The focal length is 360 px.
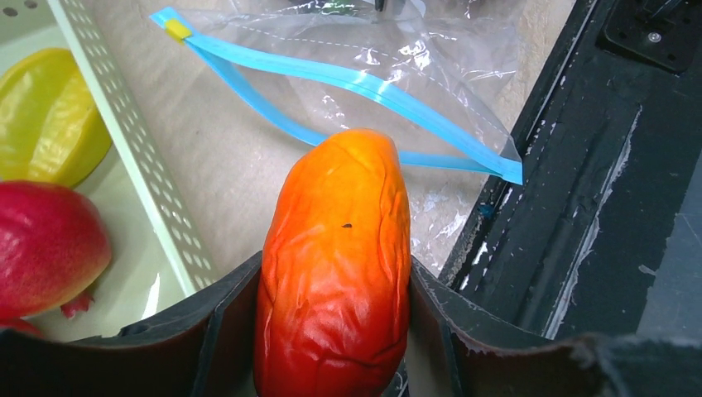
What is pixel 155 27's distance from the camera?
28.8 centimetres

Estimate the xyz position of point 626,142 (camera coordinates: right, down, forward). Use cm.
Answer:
(20.2, -4.3, 26.4)

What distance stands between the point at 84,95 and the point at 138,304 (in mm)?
138

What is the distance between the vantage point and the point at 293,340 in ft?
0.319

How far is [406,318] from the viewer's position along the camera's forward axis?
10.9cm

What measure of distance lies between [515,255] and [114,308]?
0.881ft

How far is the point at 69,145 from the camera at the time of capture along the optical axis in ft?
0.717

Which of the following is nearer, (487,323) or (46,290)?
(487,323)

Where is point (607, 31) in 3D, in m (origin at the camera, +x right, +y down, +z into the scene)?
(0.205, -0.137, 0.287)

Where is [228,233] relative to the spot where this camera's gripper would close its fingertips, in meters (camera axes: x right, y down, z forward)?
(-0.080, -0.001, 0.098)

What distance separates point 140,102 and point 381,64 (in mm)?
188

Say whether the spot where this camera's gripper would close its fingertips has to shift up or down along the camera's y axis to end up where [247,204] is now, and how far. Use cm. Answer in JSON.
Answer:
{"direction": "up", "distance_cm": 2.1}

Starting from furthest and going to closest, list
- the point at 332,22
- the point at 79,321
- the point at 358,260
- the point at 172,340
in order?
1. the point at 332,22
2. the point at 79,321
3. the point at 358,260
4. the point at 172,340

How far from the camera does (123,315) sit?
0.751 ft

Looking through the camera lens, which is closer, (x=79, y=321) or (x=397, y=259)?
(x=397, y=259)

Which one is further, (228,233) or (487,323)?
(228,233)

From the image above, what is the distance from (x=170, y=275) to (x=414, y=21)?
10.52 inches

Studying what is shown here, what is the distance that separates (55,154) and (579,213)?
1.139 ft

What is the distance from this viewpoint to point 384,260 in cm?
11.0

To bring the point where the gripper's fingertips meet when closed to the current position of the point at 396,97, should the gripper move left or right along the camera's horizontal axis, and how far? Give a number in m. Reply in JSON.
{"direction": "right", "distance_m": 0.029}

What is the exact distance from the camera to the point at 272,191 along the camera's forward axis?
0.255 meters

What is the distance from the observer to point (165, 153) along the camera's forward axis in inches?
10.26

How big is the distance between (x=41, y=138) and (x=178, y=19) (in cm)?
11.0

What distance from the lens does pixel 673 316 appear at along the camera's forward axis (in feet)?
0.761

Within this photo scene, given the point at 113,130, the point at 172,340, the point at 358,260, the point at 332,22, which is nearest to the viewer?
the point at 172,340

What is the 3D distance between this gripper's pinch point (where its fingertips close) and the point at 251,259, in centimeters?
3.6

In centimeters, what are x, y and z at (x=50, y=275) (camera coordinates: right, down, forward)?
(-16.1, 4.0, 18.6)
